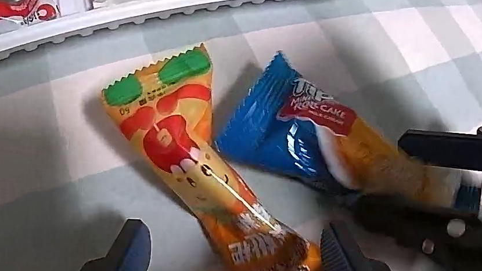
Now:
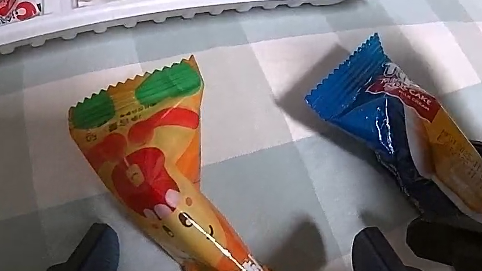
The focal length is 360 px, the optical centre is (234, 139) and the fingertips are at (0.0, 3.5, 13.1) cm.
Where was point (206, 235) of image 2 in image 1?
[222, 183]
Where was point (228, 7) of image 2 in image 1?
[223, 4]
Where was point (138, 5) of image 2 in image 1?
[146, 5]
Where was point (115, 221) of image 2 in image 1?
[143, 188]
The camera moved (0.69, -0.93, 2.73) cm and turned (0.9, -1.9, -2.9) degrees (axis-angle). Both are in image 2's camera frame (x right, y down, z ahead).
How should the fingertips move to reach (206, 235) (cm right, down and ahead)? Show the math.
In image 1: (222, 183)
Lens distortion: small
With the camera's turn undone = (222, 183) rotated by (-0.9, 1.9, 2.9) degrees = (232, 188)
Disparity in y = 188 - 235 = -47 px
Pixels from centre = 188 - 139 = 49 px
Depth = (focal length · move down - pixels from centre · move ahead) / disparity = (360 · (-0.93) - 49 · 2.73) / (-47) = (-334.8 - 133.77) / (-47) = -468.57 / (-47) = 10.0 cm
Right of the camera = (x - centre x) · depth / focal length = (206 - 234) · 10.0 / 360 = -0.8 cm
Down from the camera = (y - centre y) · depth / focal length = (235 - 139) · 10.0 / 360 = 2.7 cm
Offset = (right, down, depth) - fingertips = (-0.8, 2.7, 10.0) - (0.0, 3.5, 13.1) = (-0.8, -0.8, -3.1) cm
Between the fingers? maybe
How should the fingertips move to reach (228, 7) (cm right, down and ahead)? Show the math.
In image 1: (223, 4)
Lens distortion: small
With the camera's turn undone = (223, 4) rotated by (-0.9, 1.9, 2.9) degrees = (242, 10)
Disparity in x = 242 - 228 = 14 px
Pixels from centre = 242 - 234 = 8 px
Depth = (focal length · move right - pixels from centre · move ahead) / disparity = (360 · 0.69 - 8 · 2.73) / 14 = (248.4 - 21.84) / 14 = 226.56 / 14 = 16.2 cm
Right of the camera ≈ -0.3 cm
Down from the camera ≈ -6.2 cm
Offset = (right, down, depth) - fingertips = (-0.3, -6.2, 16.2) - (0.0, 3.5, 13.1) = (-0.3, -9.7, 3.1) cm
Between the fingers? no
